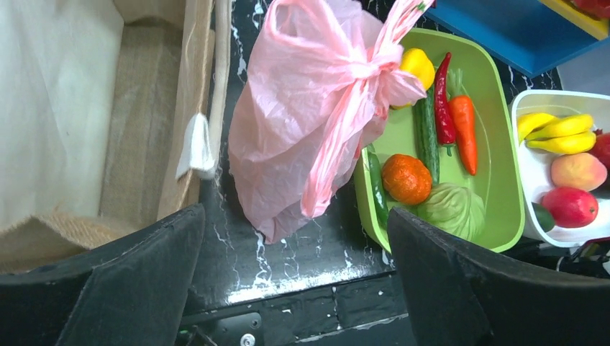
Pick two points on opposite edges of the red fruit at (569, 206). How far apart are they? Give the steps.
True size ~ 7.2 cm
Endpoints: (569, 187), (569, 227)
Size in pixels = 227 - 187 = 40 px
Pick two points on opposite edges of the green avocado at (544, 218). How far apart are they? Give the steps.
True size ~ 5.2 cm
Endpoints: (537, 203), (550, 229)
Size in pixels = sqrt((550 - 537)**2 + (229 - 203)**2) = 29 px
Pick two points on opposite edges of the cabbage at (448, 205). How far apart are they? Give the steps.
True size ~ 8.5 cm
Endpoints: (429, 195), (483, 223)
Size in pixels = sqrt((483 - 429)**2 + (223 - 195)**2) = 61 px
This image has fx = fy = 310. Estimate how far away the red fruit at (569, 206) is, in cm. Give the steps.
Depth = focal length * true size / size in pixels = 310 * 7.2 / 40 = 55.8 cm
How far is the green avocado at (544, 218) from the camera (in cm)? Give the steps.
Depth = focal length * true size / size in pixels = 310 * 5.2 / 29 = 55.6 cm
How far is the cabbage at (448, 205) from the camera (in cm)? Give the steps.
Depth = focal length * true size / size in pixels = 310 * 8.5 / 61 = 43.2 cm
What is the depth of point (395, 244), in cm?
14.0
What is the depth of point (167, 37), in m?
0.44
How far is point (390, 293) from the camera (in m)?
0.49
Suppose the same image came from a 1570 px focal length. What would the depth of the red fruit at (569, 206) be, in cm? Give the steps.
Depth = focal length * true size / size in pixels = 1570 * 7.2 / 40 = 282.6 cm
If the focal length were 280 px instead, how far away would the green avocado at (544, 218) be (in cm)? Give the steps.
Depth = focal length * true size / size in pixels = 280 * 5.2 / 29 = 50.2 cm
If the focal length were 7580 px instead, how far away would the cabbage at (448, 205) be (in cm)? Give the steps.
Depth = focal length * true size / size in pixels = 7580 * 8.5 / 61 = 1056.2 cm
